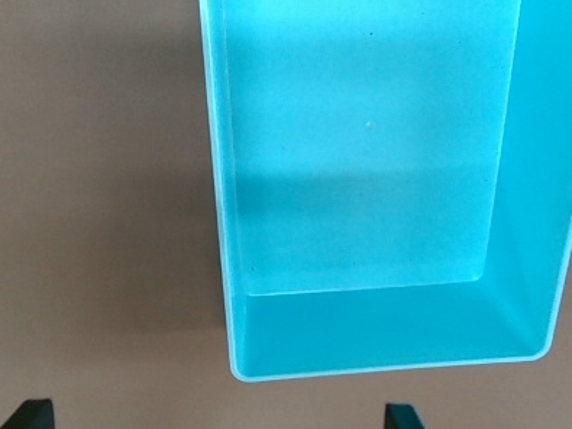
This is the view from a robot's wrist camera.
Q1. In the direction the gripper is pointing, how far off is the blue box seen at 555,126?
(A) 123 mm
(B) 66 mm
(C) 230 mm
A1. (C)

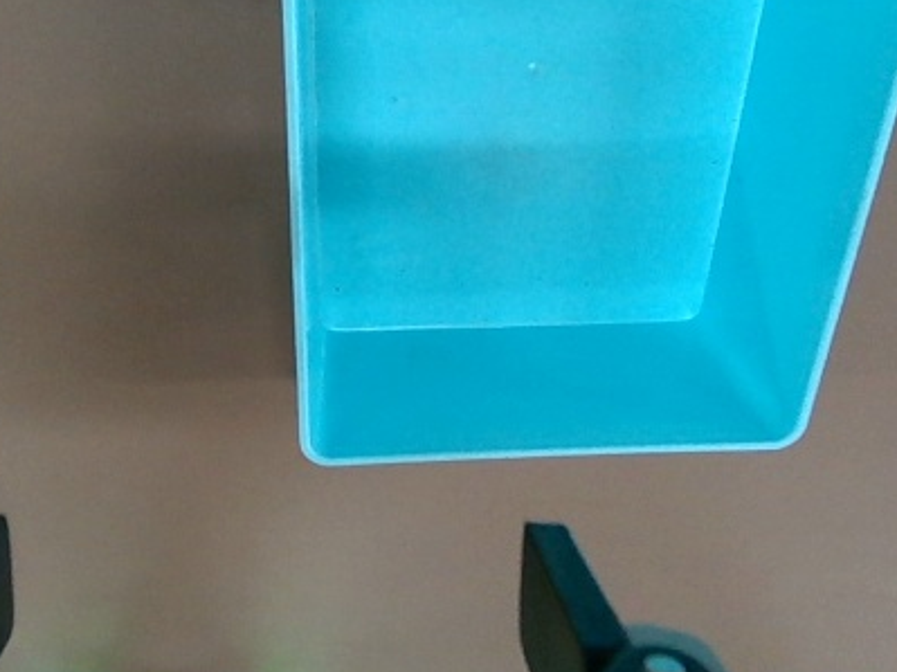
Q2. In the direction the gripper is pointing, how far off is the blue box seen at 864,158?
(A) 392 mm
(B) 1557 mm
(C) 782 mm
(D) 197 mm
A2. (D)

